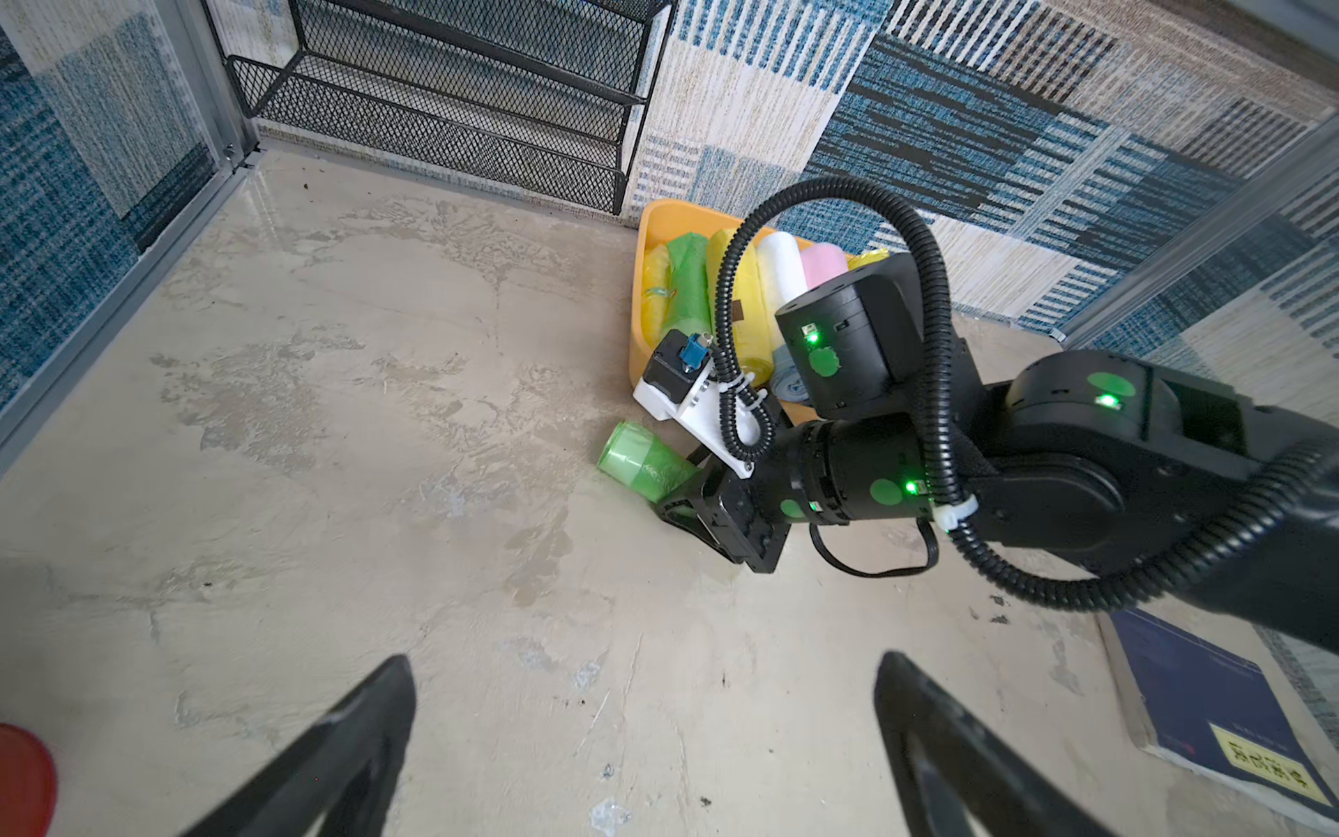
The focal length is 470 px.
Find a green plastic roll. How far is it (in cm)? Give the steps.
Position in the image: (639, 460)
Edge pixels: (631, 488), (661, 442)
Size in the image = √((661 - 631)² + (488 - 442)²) = 55 px
True size ≈ 4.1 cm
Depth = focal length · true size / size in the image = 470 · 4.1 / 55 = 35.0 cm
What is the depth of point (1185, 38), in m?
0.480
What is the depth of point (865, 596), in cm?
39.1
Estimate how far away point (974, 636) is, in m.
0.402
